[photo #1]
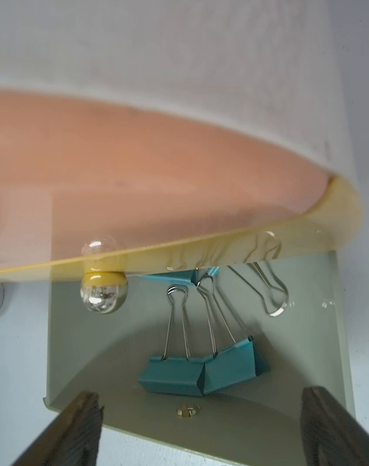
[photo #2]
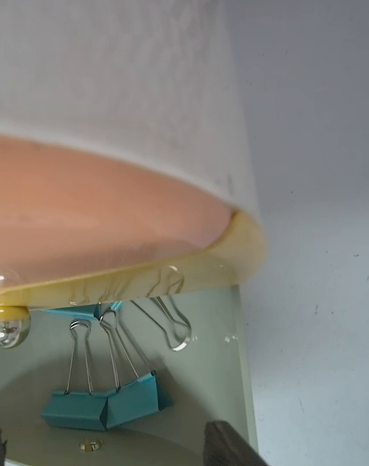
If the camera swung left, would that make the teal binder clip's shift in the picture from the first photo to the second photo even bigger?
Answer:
no
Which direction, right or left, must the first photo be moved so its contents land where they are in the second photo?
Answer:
left
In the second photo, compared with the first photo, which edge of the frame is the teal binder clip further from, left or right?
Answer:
right
